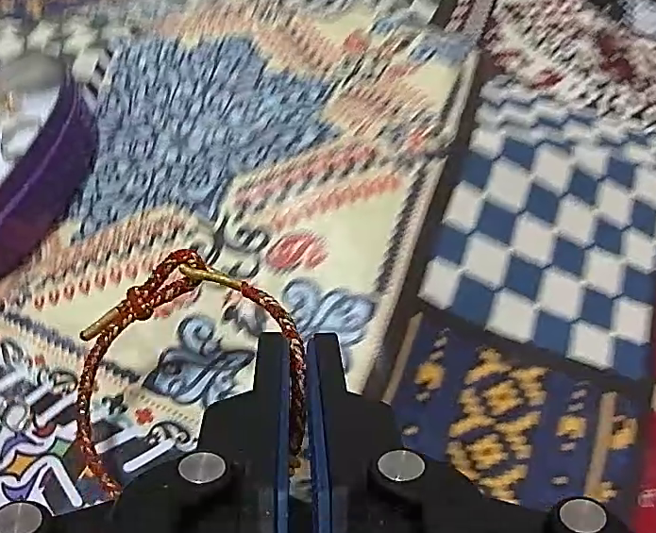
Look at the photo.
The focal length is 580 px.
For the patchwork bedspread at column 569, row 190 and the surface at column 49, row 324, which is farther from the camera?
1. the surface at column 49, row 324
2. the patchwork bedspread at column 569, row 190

2. the patchwork bedspread at column 569, row 190

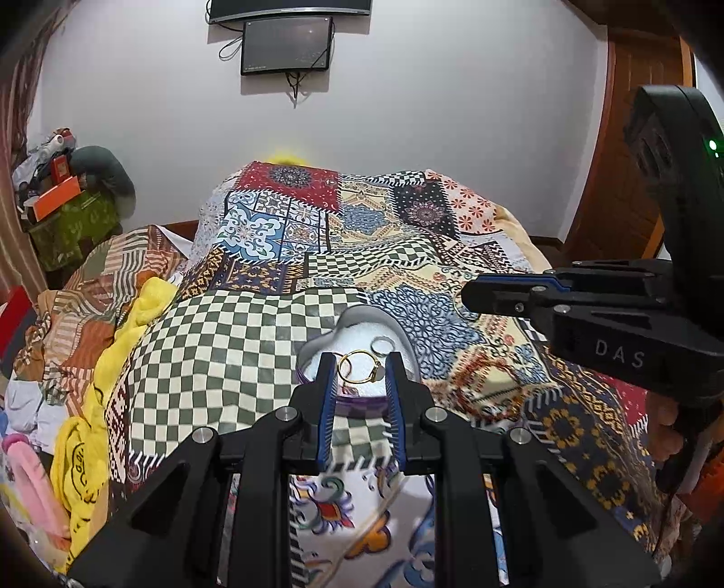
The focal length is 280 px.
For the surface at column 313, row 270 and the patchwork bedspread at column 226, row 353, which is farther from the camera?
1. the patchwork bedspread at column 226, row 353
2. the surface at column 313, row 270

2. the surface at column 313, row 270

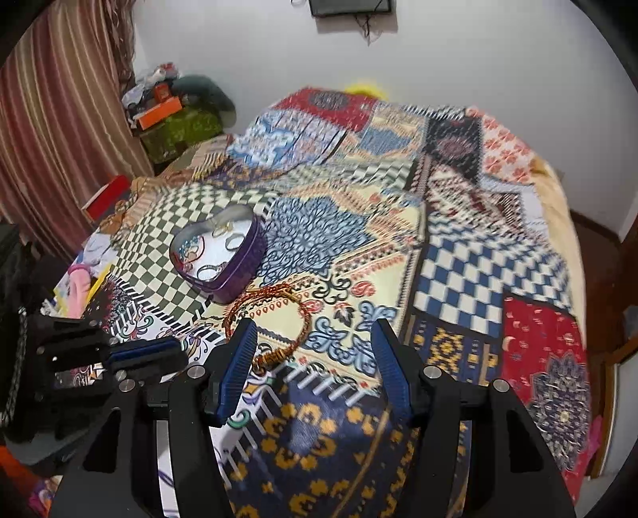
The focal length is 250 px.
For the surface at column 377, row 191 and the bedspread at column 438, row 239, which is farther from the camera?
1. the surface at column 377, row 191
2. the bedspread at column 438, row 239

1. the surface at column 377, row 191

